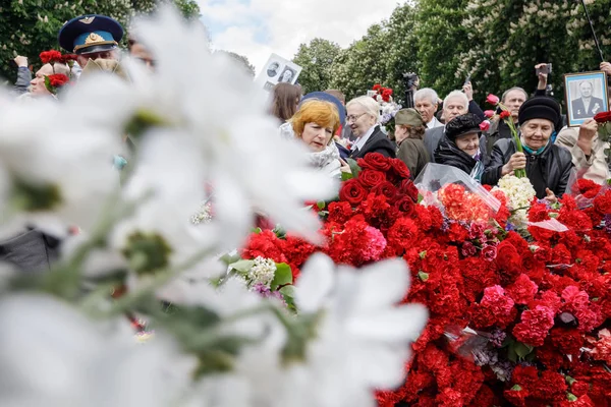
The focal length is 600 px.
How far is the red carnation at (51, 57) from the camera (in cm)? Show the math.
Endpoints: (39, 58), (61, 54)
True span ≈ 14.8 cm
Apparent span = √((61 - 39)² + (58 - 54)²) = 22 px
Depth = focal length · true span / apparent span = 600 · 14.8 / 22 = 403.6 cm
